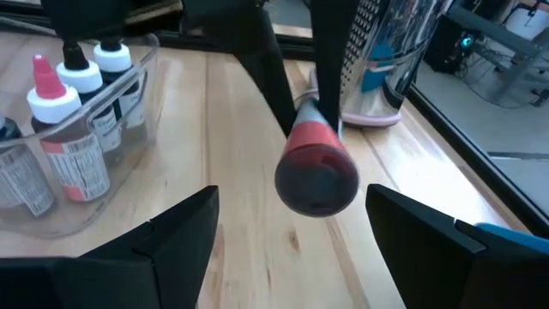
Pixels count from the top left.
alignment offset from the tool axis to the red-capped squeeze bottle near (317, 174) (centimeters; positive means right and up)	[+0.6, +1.1]
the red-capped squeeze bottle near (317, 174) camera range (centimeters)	10.4
